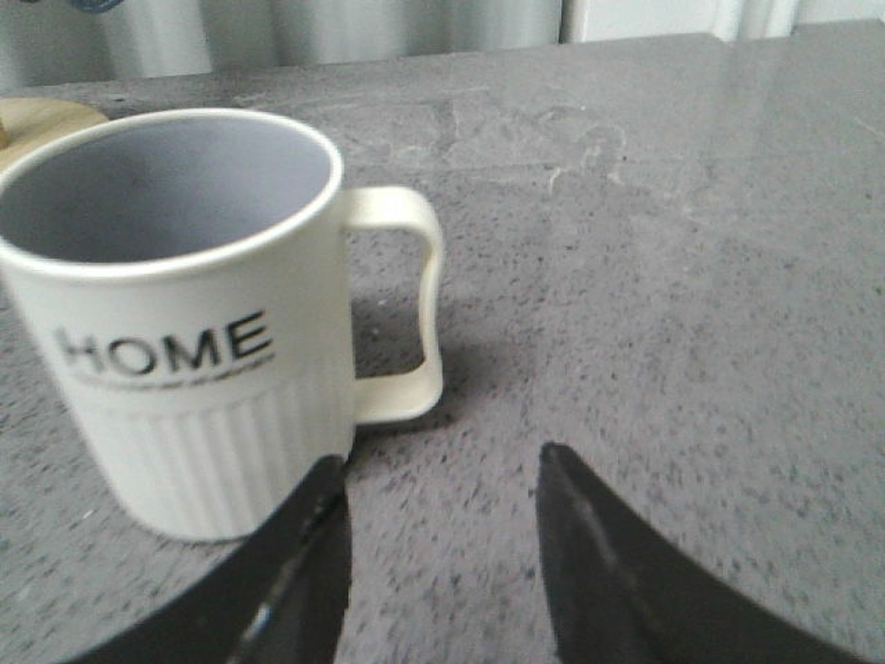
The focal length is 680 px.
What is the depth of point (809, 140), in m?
0.41
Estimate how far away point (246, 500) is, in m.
0.19
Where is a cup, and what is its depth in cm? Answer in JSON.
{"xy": [173, 241], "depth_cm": 20.8}
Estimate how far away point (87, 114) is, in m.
0.40
